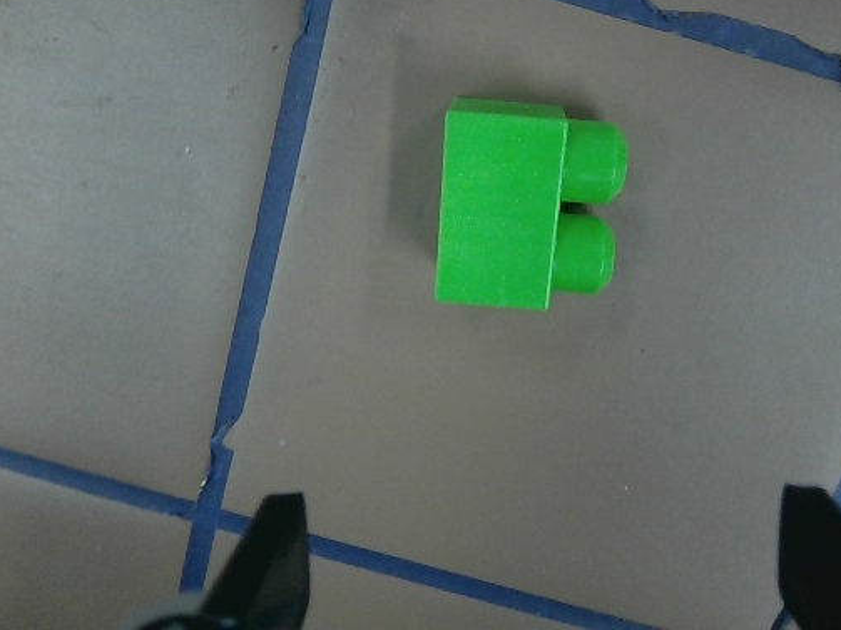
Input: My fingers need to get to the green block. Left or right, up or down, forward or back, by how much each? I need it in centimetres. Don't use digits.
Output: zero centimetres to the left, seven centimetres up, nine centimetres forward
